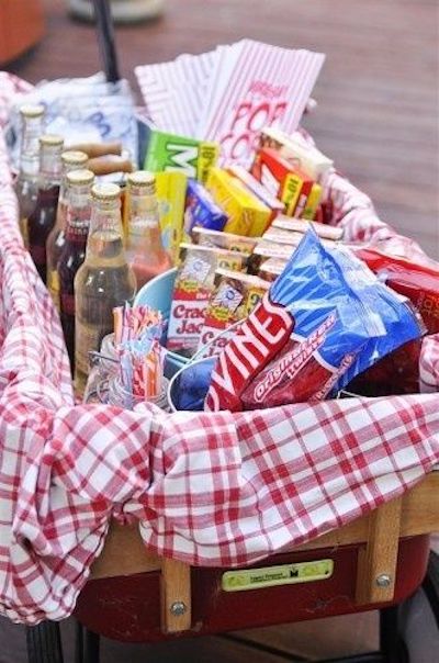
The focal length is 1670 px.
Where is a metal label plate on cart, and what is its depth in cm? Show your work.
Pixel: (277, 575)
Edges: (221, 583), (333, 568)
Size in the image = sqrt((333 - 221)^2 + (583 - 568)^2) = 113 px
Real size: about 10.8 cm
Depth = focal length * real size / size in the image = 1670 * 10.8 / 113 = 159.6 cm
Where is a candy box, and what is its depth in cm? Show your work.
Pixel: (195, 293)
Edges: (173, 351), (212, 248)
Size in the image = sqrt((212 - 173)^2 + (351 - 248)^2) = 110 px
Real size: about 11.7 cm
Depth = focal length * real size / size in the image = 1670 * 11.7 / 110 = 177.6 cm
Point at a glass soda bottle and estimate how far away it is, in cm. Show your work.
Pixel: (101, 278)
Edges: (81, 392), (114, 186)
Size in the image = sqrt((114 - 81)^2 + (392 - 186)^2) = 209 px
Real size: about 22.0 cm
Depth = focal length * real size / size in the image = 1670 * 22.0 / 209 = 175.8 cm
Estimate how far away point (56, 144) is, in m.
1.935
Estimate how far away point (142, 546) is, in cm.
153.2
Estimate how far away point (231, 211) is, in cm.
190.8
